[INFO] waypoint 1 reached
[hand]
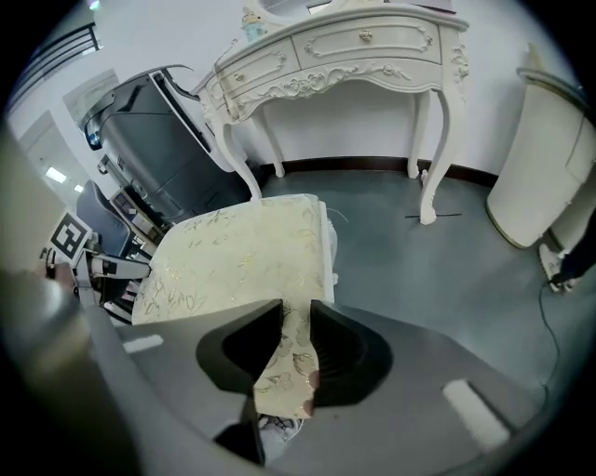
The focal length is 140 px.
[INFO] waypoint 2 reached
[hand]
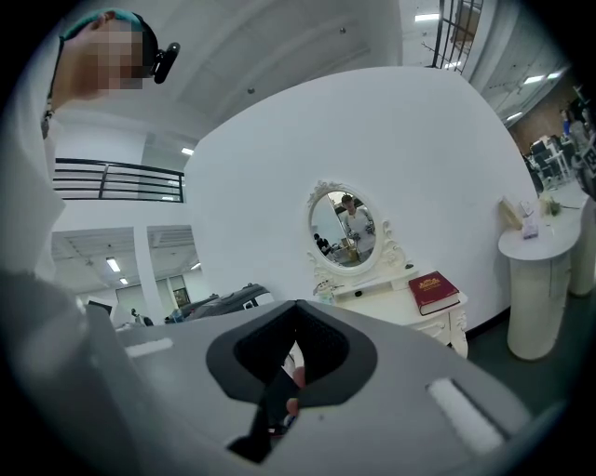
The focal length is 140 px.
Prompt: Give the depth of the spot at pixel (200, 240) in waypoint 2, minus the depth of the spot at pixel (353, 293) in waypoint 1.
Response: 142.5 centimeters.

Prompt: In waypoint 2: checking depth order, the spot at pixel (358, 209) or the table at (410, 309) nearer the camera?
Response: The table at (410, 309).

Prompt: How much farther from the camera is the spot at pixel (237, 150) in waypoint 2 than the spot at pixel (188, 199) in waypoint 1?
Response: 77.8 centimeters.

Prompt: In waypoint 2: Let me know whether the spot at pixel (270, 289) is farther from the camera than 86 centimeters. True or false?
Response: True.

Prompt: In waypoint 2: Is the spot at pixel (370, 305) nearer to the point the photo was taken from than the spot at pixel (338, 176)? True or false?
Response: True.

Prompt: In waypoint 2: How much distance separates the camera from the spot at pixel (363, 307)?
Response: 80.2 centimeters.

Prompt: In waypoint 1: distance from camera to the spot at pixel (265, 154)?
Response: 102.1 centimeters.

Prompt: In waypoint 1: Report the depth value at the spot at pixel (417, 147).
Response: 54.4 centimeters.

